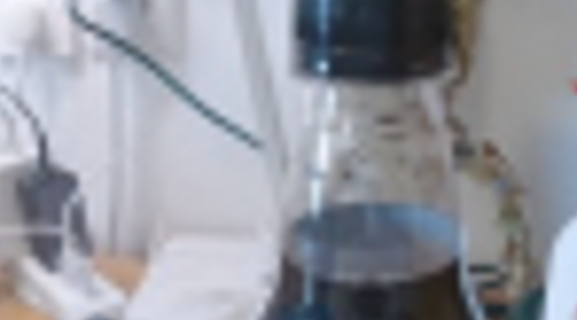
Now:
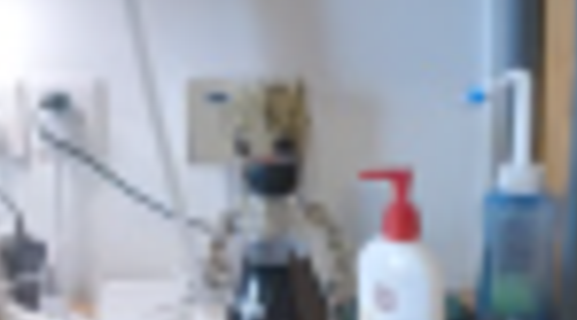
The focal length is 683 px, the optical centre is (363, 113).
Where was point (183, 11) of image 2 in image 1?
out of view
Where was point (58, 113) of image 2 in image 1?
out of view
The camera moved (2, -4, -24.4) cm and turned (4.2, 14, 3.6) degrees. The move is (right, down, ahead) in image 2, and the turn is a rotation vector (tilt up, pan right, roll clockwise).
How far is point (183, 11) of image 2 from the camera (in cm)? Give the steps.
In image 1: out of view, so can't triangulate
Depth: about 69.2 cm
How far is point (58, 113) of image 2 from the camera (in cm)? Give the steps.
In image 1: out of view, so can't triangulate
Depth: about 67.7 cm
